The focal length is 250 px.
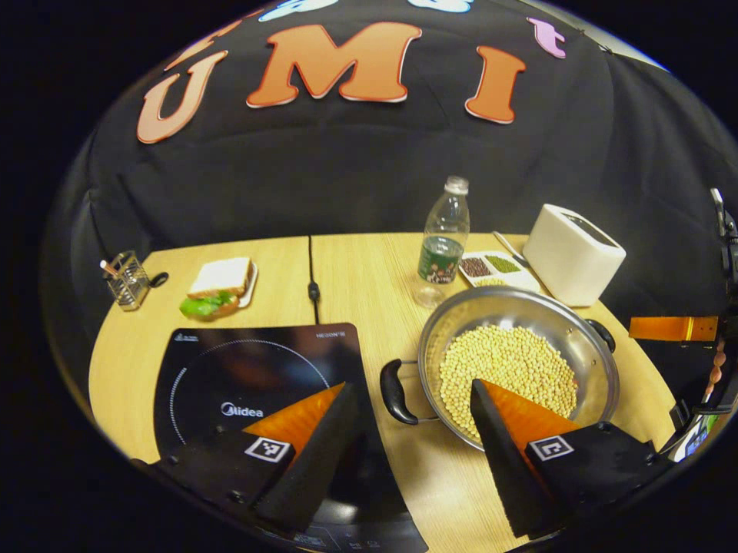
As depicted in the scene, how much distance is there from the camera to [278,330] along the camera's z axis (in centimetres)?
29.0

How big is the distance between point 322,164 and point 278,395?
1.535 ft

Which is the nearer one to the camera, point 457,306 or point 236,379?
point 236,379

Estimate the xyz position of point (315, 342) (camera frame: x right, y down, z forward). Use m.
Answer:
(-0.066, 0.089, 0.279)

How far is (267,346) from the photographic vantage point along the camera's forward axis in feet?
0.87

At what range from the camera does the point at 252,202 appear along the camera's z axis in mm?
494

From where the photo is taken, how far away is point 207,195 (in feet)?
1.51

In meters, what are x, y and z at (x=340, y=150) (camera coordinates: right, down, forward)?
(-0.069, -0.289, 0.435)

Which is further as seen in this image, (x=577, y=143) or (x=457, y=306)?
(x=577, y=143)

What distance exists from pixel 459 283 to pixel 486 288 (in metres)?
0.12

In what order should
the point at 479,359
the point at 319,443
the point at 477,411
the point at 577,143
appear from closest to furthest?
the point at 319,443
the point at 477,411
the point at 479,359
the point at 577,143

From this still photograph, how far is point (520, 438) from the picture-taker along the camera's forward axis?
6.3 centimetres

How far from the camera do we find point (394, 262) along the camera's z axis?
1.598 ft

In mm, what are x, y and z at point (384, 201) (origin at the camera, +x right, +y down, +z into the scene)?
(31, -191, 522)

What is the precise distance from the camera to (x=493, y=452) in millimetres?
69

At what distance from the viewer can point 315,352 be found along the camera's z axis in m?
0.27

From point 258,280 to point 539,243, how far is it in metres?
0.59

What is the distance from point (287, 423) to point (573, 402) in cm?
33.4

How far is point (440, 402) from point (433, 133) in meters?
0.53

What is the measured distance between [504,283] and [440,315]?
0.21 meters

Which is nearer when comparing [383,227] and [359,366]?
[359,366]

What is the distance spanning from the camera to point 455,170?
465 millimetres

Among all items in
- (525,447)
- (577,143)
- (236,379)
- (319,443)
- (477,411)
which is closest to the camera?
(525,447)
